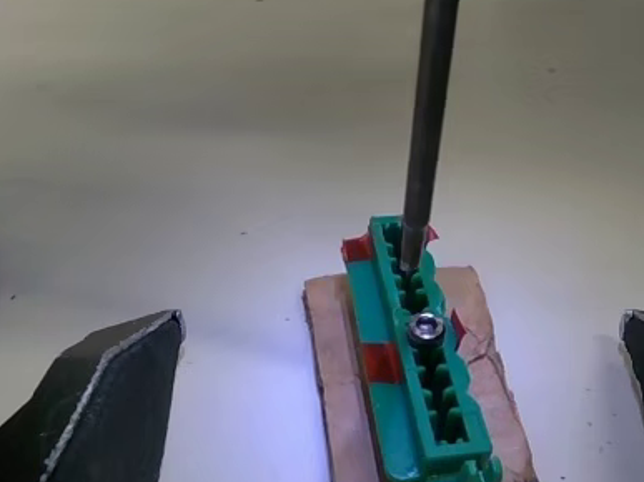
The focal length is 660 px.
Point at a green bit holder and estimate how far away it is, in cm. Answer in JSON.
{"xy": [431, 436], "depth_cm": 8.3}
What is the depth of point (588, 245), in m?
0.125
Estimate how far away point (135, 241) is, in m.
0.126
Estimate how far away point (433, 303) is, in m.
0.095
